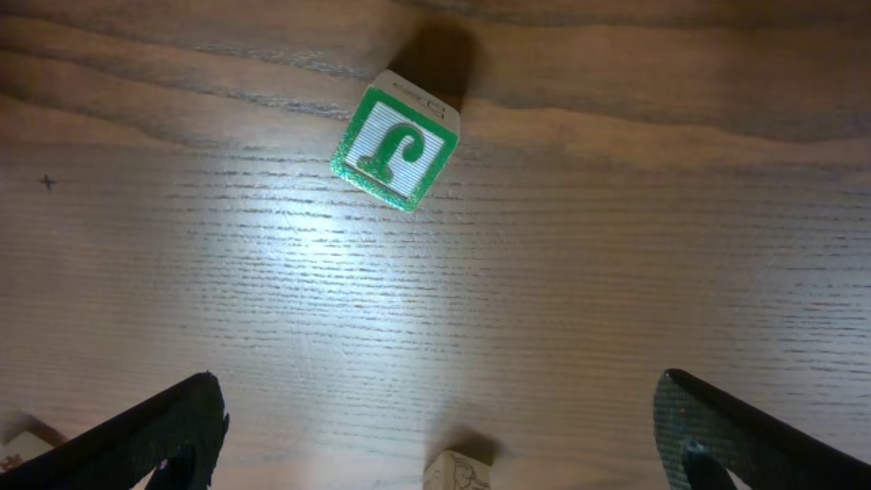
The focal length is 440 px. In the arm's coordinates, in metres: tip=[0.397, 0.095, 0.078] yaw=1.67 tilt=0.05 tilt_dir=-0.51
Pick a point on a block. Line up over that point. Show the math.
Block: pixel (398, 144)
Going straight down, the gripper lands at: (439, 227)
Offset right in the picture ≈ -0.012 m
Offset up in the picture ≈ 0.041 m
Picture right, in the arm's axes = (cos(yaw), sin(yaw)) = (cos(1.67), sin(1.67)) = (-0.099, 0.995)
Picture up, in the arm's axes = (-sin(yaw), cos(yaw)) = (-0.995, -0.099)
Move = offset right × picture right + offset up × picture up = -0.012 × (-0.099, 0.995) + 0.041 × (-0.995, -0.099) = (-0.040, -0.016) m
New position = tip + move = (0.397, 0.095) + (-0.040, -0.016) = (0.357, 0.079) m
Length of the move = √((-0.040)² + (-0.016)²) = 0.043 m
Already lined up (within 0.02 m)? 0.043 ≥ 0.02, so no
